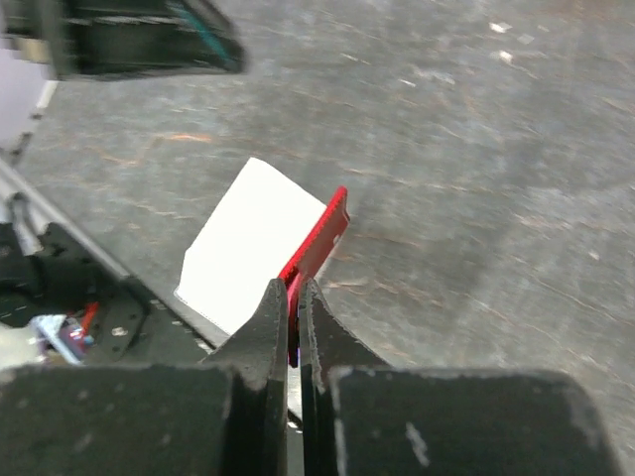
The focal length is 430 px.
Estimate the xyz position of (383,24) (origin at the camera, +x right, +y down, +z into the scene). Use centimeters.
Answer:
(5.7, -18.6, 37.5)

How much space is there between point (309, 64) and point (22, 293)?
334mm

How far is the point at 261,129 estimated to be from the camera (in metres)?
0.411

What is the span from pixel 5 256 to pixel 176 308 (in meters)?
0.157

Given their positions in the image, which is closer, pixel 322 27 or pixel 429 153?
pixel 429 153

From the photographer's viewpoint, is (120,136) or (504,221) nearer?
(504,221)

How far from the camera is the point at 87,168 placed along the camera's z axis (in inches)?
19.97

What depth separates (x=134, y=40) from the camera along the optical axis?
187mm

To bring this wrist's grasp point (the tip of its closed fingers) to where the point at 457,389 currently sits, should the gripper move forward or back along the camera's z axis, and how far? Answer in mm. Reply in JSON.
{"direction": "back", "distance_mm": 116}

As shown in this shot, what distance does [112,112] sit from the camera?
50.3 cm

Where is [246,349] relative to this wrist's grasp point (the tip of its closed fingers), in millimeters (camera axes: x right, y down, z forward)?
(-7, 5, -64)

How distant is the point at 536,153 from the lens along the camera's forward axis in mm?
313

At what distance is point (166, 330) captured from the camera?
424 millimetres

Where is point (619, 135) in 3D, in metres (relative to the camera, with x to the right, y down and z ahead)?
(0.202, -0.069, 0.294)

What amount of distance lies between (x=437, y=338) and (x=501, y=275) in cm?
6.5

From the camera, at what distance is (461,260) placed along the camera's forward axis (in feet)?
1.061

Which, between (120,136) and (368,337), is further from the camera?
(120,136)

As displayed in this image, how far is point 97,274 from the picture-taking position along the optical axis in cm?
45.9

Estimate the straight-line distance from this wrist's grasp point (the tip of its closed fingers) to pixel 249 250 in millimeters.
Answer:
115

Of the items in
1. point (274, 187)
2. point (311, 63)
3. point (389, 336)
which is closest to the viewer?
point (274, 187)

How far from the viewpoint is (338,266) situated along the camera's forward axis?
36.0 cm

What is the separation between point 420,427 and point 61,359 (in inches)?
21.99

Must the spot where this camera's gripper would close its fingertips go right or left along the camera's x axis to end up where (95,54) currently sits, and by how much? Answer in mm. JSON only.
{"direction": "left", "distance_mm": 90}

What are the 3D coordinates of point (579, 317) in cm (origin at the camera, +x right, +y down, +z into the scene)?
(17.4, 5.3, 28.9)

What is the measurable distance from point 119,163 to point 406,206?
1.104 feet

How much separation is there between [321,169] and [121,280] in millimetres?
254

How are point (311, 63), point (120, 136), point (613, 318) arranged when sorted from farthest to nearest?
point (120, 136)
point (311, 63)
point (613, 318)
